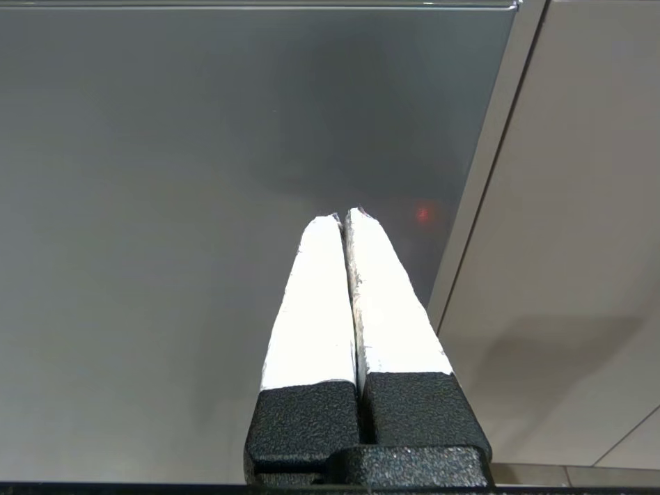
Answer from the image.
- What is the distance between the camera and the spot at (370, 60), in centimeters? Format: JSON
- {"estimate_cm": 21.4}
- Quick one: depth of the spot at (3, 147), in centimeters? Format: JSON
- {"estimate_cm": 23.9}
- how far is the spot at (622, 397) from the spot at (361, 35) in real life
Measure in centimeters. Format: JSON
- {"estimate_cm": 60.5}
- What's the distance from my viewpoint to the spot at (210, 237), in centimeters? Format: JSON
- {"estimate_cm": 28.6}
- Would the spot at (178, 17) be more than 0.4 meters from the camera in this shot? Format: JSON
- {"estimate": false}
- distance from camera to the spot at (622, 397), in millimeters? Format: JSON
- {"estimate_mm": 597}
